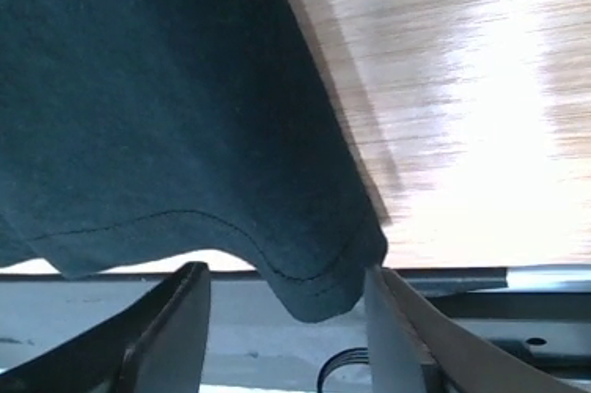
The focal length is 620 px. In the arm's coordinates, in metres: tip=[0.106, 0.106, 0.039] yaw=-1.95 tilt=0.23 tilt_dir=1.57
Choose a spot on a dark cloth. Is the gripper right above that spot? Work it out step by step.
Dark cloth: at (49, 57)
Going straight down, the gripper lands at: (292, 236)
Error right in the image ~ -0.059 m
Error up in the image ~ 0.037 m
Image right, in the arm's axes = (cos(yaw), sin(yaw)) = (cos(-1.95), sin(-1.95)) = (-0.370, -0.929)
Image up, in the arm's axes = (-sin(yaw), cos(yaw)) = (0.929, -0.370)
Move = error right * image right + error up * image up = -0.059 * (-0.370, -0.929) + 0.037 * (0.929, -0.370) = (0.056, 0.041) m
Target = tip + move = (0.106, 0.106) + (0.056, 0.041) = (0.162, 0.147) m
Length of the move = sqrt(0.056**2 + 0.041**2) = 0.069 m
Lined up (within 0.02 m)? 0.069 >= 0.02, so no
